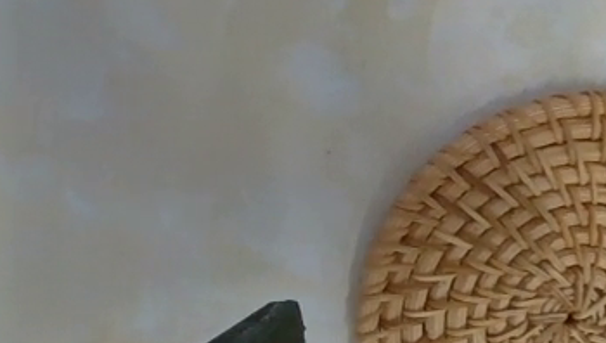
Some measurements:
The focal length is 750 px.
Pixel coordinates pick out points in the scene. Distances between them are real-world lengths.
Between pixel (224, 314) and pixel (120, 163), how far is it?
3.8 centimetres

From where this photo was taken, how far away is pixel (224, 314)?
16.8 centimetres

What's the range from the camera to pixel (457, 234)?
16.3 centimetres

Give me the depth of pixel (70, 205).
16.0 centimetres

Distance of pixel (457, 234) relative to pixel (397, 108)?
3.1 centimetres

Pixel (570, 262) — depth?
16.5 centimetres

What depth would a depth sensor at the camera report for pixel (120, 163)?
15.9 centimetres

